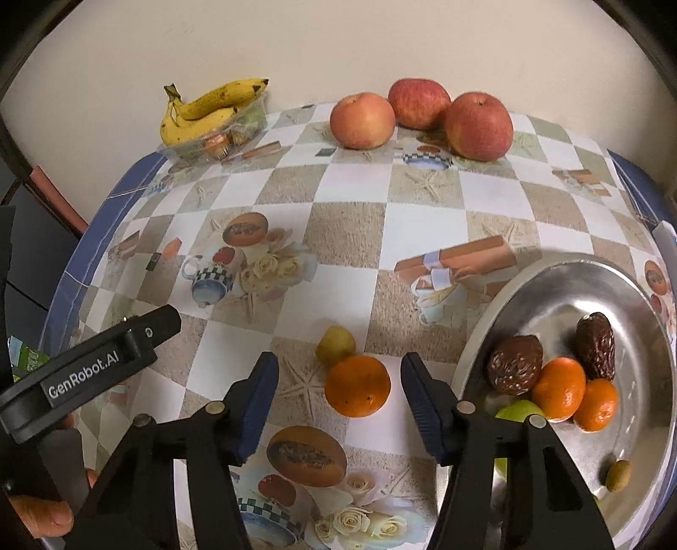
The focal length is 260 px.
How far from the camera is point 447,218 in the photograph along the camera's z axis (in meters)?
0.19

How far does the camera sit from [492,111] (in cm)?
17.3

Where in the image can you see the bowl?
[564, 289]

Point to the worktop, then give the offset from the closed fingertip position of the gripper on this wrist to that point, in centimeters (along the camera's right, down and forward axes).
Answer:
(339, 237), offset (0.0, -8.0, 7.7)

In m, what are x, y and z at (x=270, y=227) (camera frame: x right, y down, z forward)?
(-0.062, -0.058, 0.229)

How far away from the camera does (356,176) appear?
233 mm

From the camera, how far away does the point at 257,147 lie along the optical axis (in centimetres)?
31.9

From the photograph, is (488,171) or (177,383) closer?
(177,383)

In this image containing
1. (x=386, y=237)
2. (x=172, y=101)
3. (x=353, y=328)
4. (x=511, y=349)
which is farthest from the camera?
(x=172, y=101)

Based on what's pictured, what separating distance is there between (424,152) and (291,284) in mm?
198

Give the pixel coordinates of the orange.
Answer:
[358,386]

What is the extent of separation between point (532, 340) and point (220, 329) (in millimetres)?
222

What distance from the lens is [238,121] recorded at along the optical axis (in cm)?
29.1

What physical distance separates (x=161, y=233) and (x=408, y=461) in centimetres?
35.5

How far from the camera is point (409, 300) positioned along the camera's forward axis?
17.3 cm

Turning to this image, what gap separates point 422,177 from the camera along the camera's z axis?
0.22 metres

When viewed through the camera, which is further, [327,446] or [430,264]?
[430,264]

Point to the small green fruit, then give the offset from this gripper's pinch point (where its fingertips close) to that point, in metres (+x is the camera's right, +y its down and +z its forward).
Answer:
[335, 345], offset (-0.002, -0.004, 0.022)

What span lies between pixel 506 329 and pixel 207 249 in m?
0.27

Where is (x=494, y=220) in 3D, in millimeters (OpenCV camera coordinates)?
(128, -57, 178)

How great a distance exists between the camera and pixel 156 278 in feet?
0.79
